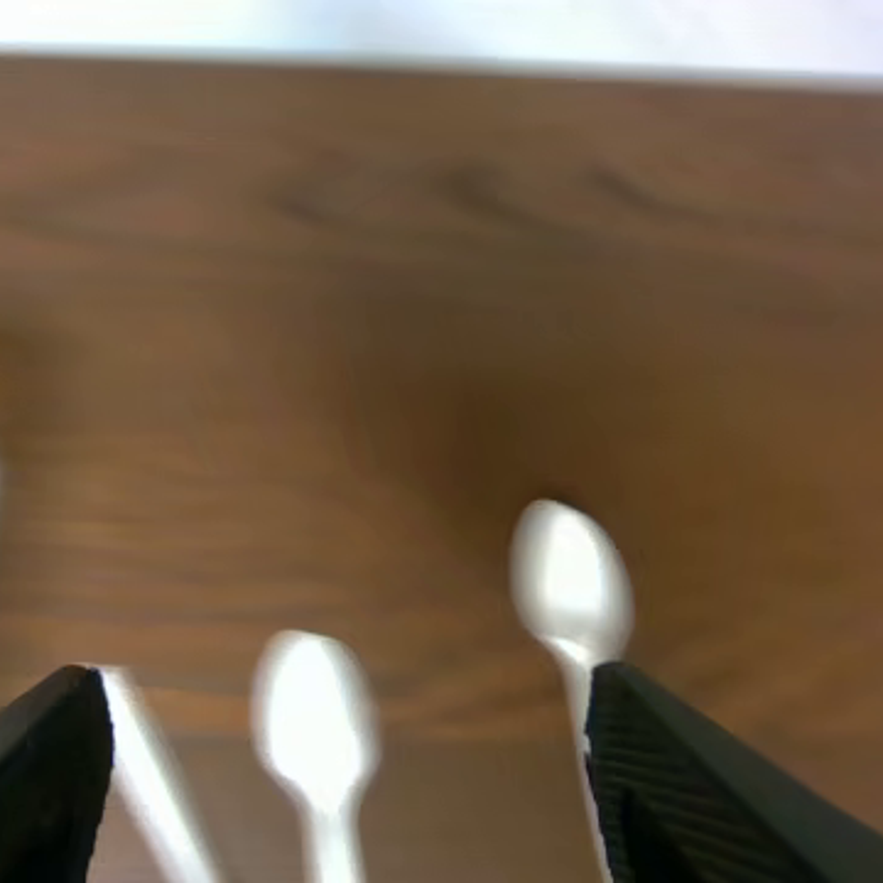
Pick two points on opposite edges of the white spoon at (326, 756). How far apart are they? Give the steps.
True size ≈ 4.5 cm
Endpoints: (261, 756), (376, 756)
Size in pixels = 376 − 261 = 115 px
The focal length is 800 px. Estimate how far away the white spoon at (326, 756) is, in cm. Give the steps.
Depth = focal length × true size ÷ size in pixels = 800 × 4.5 ÷ 115 = 31.3 cm
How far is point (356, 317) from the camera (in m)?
0.379
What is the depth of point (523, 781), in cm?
31.2
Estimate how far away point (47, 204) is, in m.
0.393
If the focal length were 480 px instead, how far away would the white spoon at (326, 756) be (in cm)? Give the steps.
Depth = focal length × true size ÷ size in pixels = 480 × 4.5 ÷ 115 = 18.8 cm
